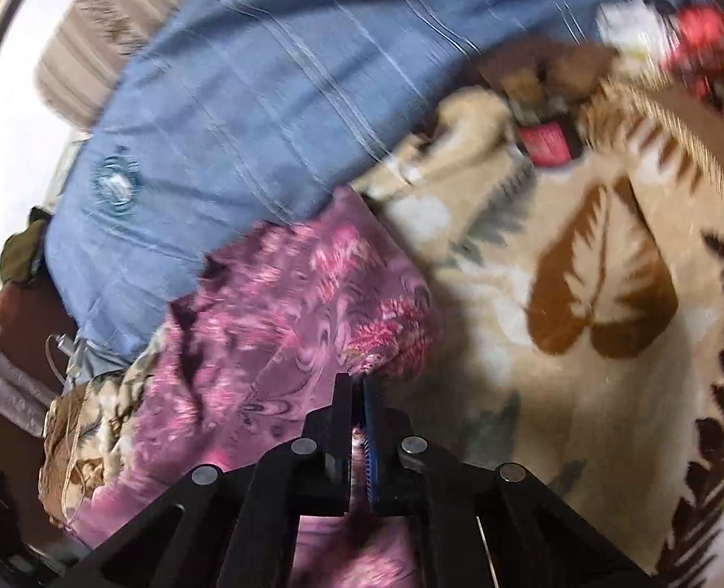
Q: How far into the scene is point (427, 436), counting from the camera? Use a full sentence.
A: The distance from the camera to point (427, 436) comes out to 17.3 centimeters.
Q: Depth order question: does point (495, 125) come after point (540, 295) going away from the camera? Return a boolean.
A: True
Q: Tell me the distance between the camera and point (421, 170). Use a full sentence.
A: In this image, the depth of point (421, 170) is roughly 30.8 centimeters.
